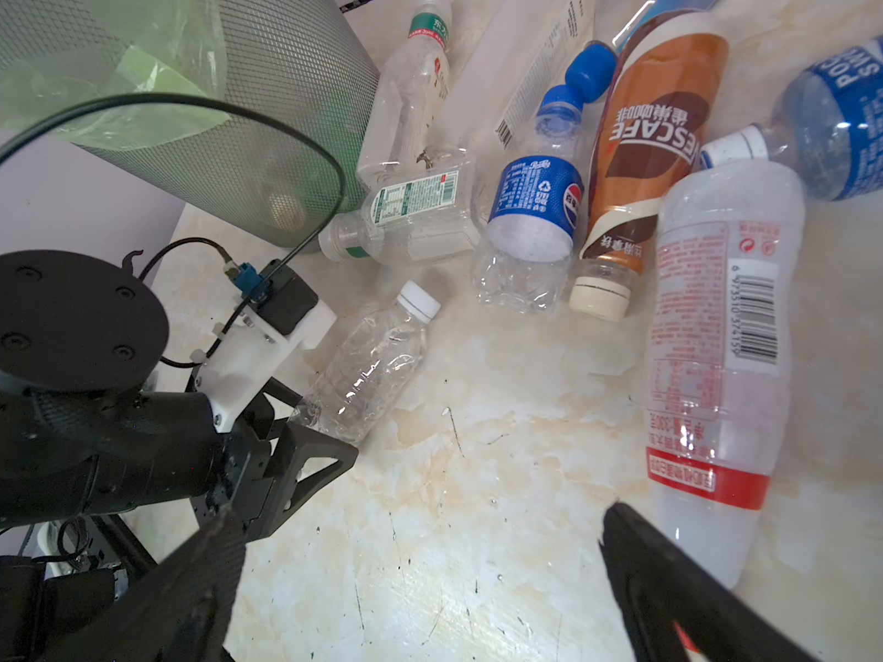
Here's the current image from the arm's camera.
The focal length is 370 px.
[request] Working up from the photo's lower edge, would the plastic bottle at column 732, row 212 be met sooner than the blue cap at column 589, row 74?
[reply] yes
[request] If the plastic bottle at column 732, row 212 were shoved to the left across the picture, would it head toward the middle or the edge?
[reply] the middle
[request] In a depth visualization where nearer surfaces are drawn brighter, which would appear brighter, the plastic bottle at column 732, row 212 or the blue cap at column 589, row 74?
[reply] the plastic bottle
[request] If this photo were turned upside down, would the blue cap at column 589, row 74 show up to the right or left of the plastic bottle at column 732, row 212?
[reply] right
